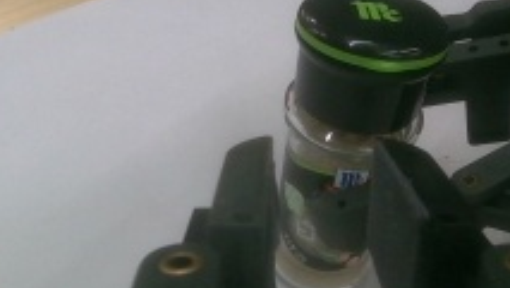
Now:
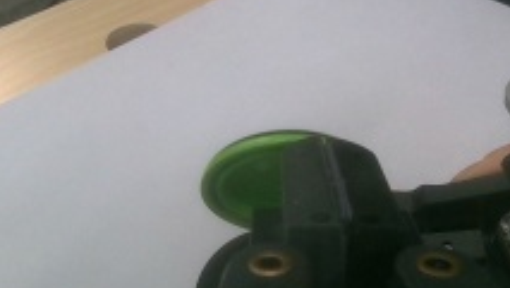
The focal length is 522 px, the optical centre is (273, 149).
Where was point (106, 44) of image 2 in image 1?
out of view
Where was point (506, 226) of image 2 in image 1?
out of view
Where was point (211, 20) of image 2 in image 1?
out of view
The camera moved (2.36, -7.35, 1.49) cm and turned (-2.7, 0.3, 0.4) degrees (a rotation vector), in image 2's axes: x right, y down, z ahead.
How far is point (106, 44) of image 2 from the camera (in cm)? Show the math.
Match in image 1: out of view, so can't triangulate
Estimated depth ≈ 39.1 cm
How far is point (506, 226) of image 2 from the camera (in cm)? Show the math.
Match in image 1: out of view, so can't triangulate
Estimated depth ≈ 14.9 cm
